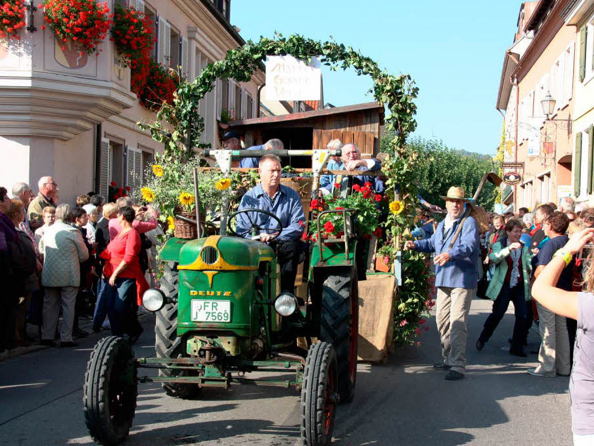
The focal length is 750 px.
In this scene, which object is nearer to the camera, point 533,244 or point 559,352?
point 559,352

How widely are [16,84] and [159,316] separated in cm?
844

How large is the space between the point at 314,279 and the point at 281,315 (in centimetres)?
136

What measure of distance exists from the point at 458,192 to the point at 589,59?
46.9 feet

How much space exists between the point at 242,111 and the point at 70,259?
21827 millimetres

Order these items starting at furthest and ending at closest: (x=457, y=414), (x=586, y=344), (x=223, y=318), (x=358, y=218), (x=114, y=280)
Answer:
(x=114, y=280) > (x=358, y=218) > (x=457, y=414) > (x=223, y=318) > (x=586, y=344)

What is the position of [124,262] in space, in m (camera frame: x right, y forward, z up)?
(-2.09, 9.14, -0.47)

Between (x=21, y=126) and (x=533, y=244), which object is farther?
(x=21, y=126)

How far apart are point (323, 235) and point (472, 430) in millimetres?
2291

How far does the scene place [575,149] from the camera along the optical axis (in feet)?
71.5

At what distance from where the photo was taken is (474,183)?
51381 mm

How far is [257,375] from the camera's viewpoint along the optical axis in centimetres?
754

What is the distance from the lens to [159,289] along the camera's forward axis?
18.4 feet

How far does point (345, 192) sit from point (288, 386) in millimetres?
3378

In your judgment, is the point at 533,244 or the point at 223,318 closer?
the point at 223,318

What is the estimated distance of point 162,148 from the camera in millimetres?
20976

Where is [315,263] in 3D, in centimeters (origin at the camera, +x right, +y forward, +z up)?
(17, 680, -37)

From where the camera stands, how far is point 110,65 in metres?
14.1

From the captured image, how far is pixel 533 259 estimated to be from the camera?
32.1ft

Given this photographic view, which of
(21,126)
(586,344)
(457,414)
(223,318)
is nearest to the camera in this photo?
(586,344)

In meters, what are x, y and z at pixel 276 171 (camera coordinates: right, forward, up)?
(-0.18, 6.60, 0.45)

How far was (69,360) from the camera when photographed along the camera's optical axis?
28.5 feet

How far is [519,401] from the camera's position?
6.93m
